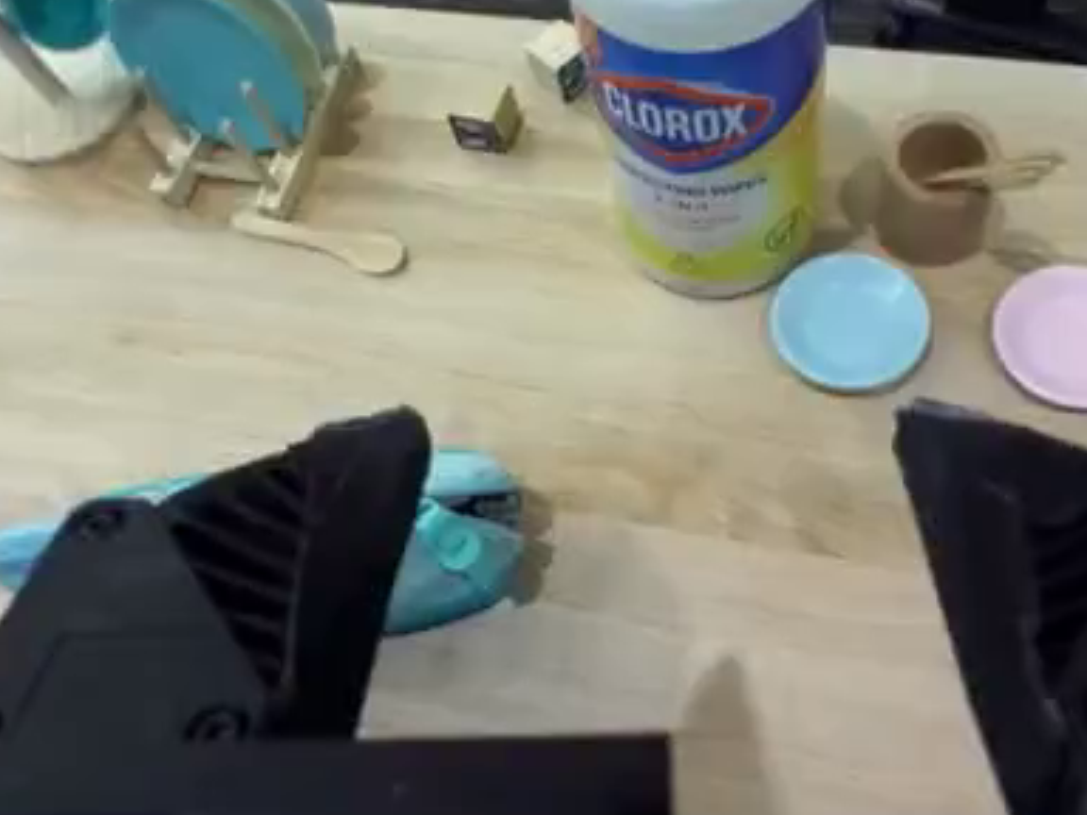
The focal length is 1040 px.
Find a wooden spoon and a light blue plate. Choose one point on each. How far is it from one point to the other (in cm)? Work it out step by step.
Wooden spoon: pixel (363, 247), depth ≈ 58.8 cm
Light blue plate: pixel (847, 312), depth ≈ 52.9 cm
Gap across the image ≈ 26.7 cm
Depth gap = 58.8 - 52.9 = 5.9 cm
Straight-line distance = √(gap across the image² + depth gap²) = √(26.7² + 5.9²) = 27.3 cm
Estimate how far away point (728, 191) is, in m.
0.465
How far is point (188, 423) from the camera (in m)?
0.552
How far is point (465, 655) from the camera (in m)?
0.480
